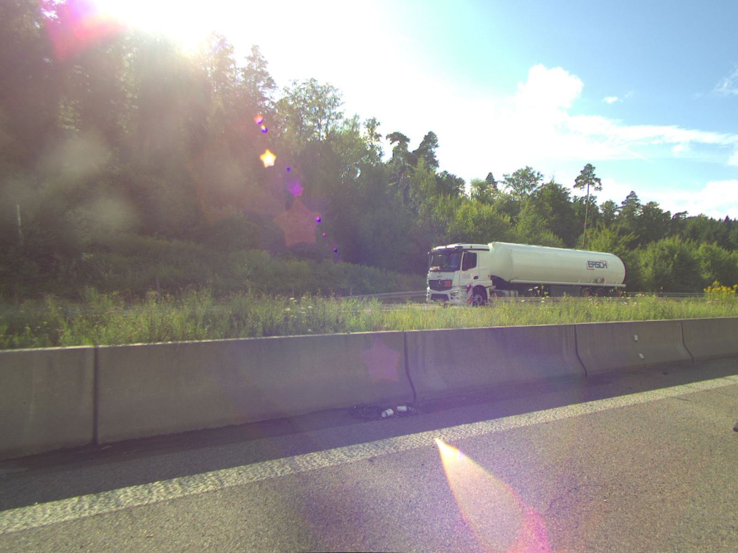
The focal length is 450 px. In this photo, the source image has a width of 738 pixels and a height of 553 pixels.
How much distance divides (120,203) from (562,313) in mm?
33664

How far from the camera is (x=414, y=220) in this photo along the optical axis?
190 ft

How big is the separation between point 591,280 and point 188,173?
35973 mm

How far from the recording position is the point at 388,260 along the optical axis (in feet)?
150

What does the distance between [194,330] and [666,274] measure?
57.7 metres

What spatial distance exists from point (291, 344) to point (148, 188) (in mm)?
32953

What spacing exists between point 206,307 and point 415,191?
176 feet

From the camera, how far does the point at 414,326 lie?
6.15 metres

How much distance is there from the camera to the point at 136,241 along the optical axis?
91.0 ft

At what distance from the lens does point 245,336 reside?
4.92 meters

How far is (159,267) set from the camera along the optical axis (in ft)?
82.6

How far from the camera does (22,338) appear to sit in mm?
4165

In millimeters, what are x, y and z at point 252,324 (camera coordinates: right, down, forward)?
(-1318, 519, 5075)

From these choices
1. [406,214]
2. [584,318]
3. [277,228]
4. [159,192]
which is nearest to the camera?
[584,318]

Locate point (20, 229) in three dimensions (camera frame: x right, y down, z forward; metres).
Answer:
(-16.96, -2.20, 21.53)

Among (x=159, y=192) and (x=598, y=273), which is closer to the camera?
(x=598, y=273)

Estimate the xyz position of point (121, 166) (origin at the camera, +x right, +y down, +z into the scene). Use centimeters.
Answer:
(-1918, -820, 3460)

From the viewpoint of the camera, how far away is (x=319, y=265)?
3437 centimetres

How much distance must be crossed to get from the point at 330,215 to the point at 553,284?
2722 centimetres

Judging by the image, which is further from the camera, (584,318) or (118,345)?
(584,318)

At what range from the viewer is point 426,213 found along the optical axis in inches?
2224

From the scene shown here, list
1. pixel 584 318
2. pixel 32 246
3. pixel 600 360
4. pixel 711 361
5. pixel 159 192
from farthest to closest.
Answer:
pixel 159 192, pixel 32 246, pixel 584 318, pixel 600 360, pixel 711 361

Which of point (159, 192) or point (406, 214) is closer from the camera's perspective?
point (159, 192)
